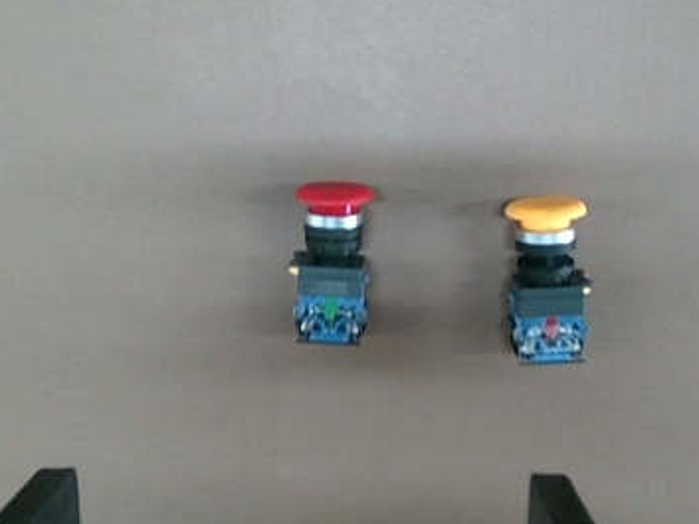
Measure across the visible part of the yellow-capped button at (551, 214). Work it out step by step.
Actual span: about 3.7 cm
Edges: (505, 214), (585, 214)
Span in pixels = 585 - 505 = 80 px
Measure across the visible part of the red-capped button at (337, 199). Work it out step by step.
Actual span: about 3.4 cm
Edges: (299, 199), (371, 199)
Span in pixels = 371 - 299 = 72 px
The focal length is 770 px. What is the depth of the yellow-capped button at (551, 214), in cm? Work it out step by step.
Depth = focal length * actual span / span in pixels = 770 * 3.7 / 80 = 35.6 cm
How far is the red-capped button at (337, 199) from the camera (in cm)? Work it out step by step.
Depth = focal length * actual span / span in pixels = 770 * 3.4 / 72 = 36.4 cm
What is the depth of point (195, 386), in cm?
41.9
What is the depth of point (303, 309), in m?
0.380
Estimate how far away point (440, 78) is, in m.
0.388
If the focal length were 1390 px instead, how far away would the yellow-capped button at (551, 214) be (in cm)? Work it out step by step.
Depth = focal length * actual span / span in pixels = 1390 * 3.7 / 80 = 64.3 cm
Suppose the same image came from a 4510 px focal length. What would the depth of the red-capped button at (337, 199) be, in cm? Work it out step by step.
Depth = focal length * actual span / span in pixels = 4510 * 3.4 / 72 = 213.0 cm
